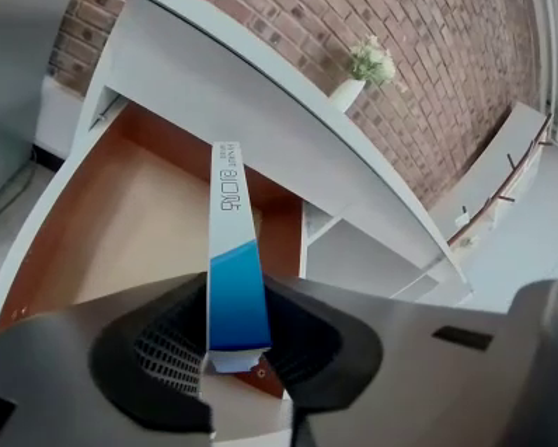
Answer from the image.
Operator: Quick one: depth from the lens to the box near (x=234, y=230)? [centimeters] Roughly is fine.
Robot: around 11 cm
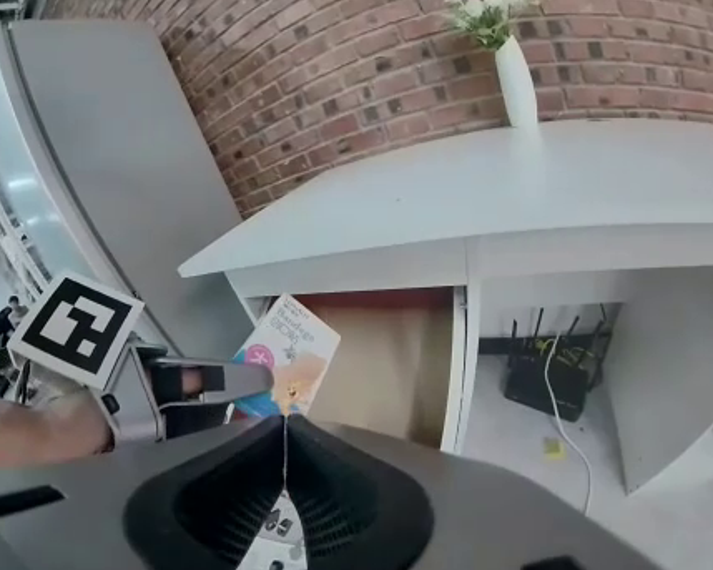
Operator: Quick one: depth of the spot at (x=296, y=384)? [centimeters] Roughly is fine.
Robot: around 23 cm
